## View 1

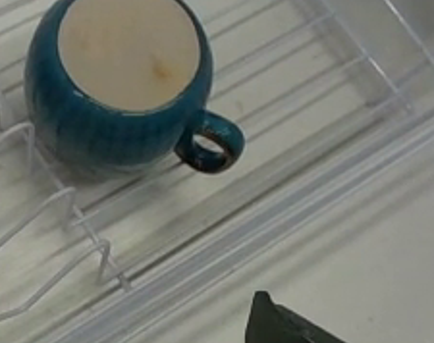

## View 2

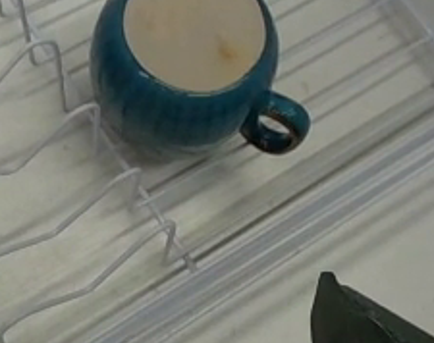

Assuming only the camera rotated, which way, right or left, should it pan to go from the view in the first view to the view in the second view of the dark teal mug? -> left
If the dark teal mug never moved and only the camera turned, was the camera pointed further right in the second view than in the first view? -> no
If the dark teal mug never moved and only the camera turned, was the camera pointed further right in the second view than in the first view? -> no
